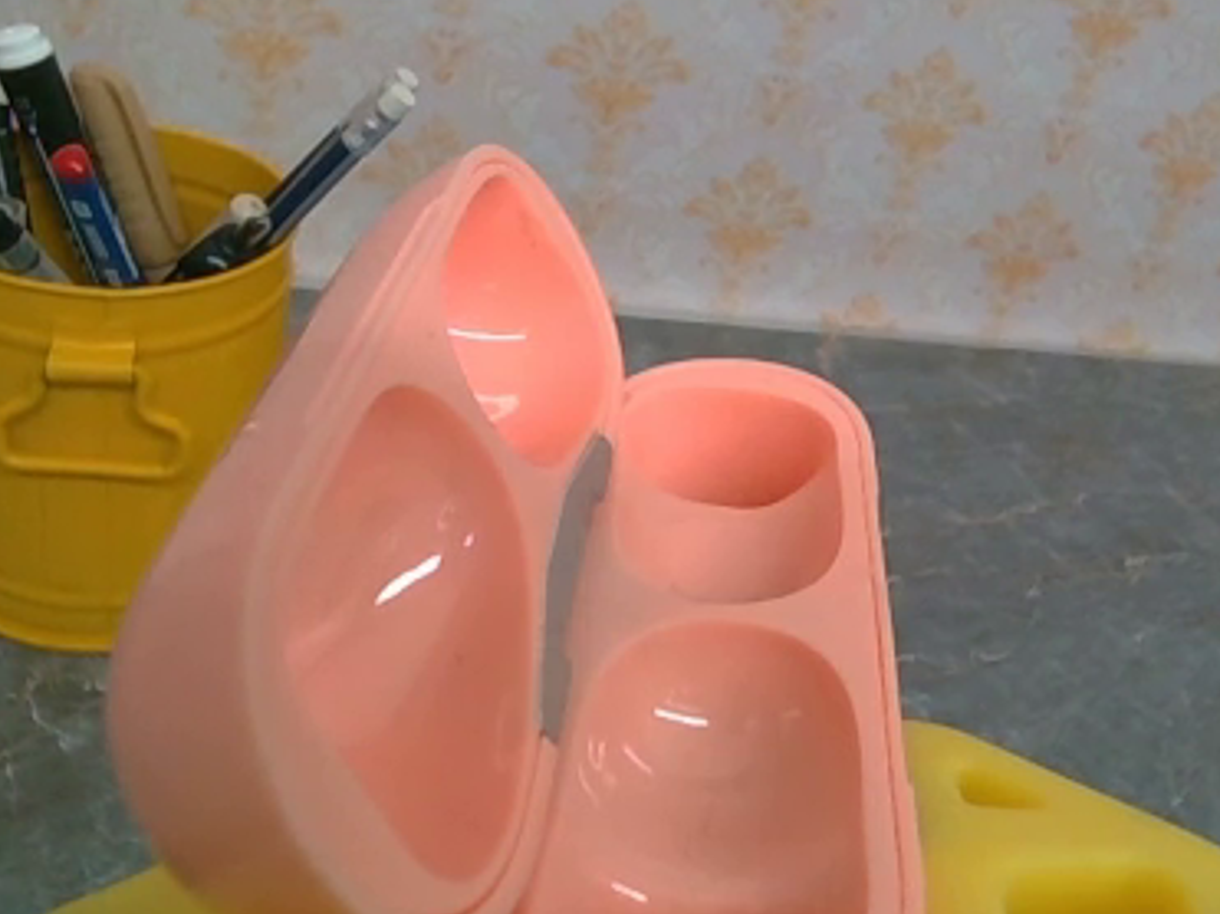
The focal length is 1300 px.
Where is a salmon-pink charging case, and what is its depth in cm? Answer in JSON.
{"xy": [633, 790], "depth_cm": 7.0}
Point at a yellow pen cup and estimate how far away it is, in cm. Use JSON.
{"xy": [87, 406], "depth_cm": 30.5}
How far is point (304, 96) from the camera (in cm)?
53.0
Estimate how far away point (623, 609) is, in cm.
7.8
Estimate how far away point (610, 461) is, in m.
0.09
